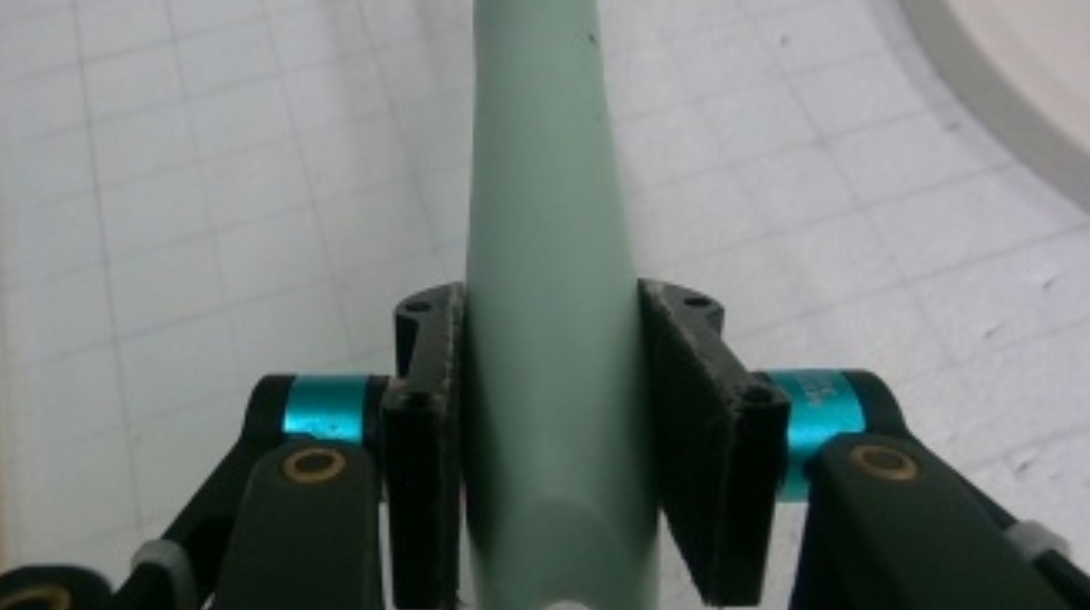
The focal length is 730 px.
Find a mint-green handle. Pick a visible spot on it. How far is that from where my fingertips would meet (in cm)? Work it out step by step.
Where the fingertips would meet: at (534, 359), depth ≈ 11.2 cm
Mint-green handle: at (558, 427), depth ≈ 8.2 cm
Forward = object depth - fingertip depth = 8.2 - 11.2 = -3.0 cm
Right of the fingertips ≈ 0.0 cm
Down from the fingertips ≈ 0.6 cm
Total distance = √(forward² + right² + down²) = √((-3.0)² + 0.0² + 0.6²) = 3.1 cm
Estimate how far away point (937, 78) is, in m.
0.178
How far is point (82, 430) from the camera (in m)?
0.148
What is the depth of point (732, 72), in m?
0.180
